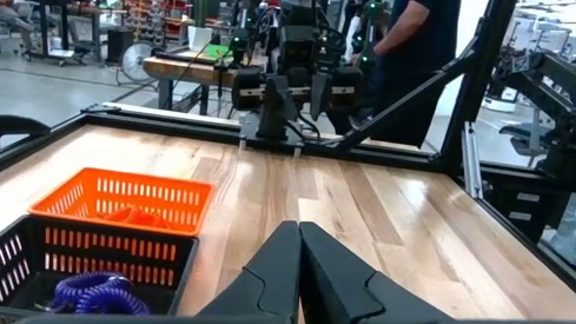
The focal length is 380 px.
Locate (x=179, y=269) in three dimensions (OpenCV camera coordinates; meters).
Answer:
(-0.099, 0.098, 0.339)

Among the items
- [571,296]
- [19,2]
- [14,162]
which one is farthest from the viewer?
[19,2]

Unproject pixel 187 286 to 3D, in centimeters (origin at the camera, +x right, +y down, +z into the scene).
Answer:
(-9.6, 11.9, 35.4)

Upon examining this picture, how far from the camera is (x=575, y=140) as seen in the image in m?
0.69

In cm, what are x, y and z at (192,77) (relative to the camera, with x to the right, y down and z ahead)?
(-35.3, -31.1, 139.9)

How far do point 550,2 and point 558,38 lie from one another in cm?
26.5

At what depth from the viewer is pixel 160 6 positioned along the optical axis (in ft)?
8.73

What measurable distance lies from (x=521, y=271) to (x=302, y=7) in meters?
0.47

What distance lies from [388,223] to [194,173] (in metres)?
0.30

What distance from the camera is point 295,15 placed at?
58.1 cm

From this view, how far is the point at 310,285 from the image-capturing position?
0.09 m

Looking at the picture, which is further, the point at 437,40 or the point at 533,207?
the point at 437,40

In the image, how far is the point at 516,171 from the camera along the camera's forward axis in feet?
2.47

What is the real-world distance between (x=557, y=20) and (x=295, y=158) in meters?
3.07

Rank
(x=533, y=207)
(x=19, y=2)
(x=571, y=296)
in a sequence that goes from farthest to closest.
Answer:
1. (x=19, y=2)
2. (x=533, y=207)
3. (x=571, y=296)

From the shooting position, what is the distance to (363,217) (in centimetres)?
54.9

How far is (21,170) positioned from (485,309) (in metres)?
0.61

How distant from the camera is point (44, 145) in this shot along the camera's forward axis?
1.976 feet

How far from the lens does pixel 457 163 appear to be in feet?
2.53

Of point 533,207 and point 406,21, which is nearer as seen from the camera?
point 533,207

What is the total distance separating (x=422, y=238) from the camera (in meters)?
0.52

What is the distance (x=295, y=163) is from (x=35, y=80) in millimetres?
3680

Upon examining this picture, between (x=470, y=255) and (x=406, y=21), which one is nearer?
(x=470, y=255)
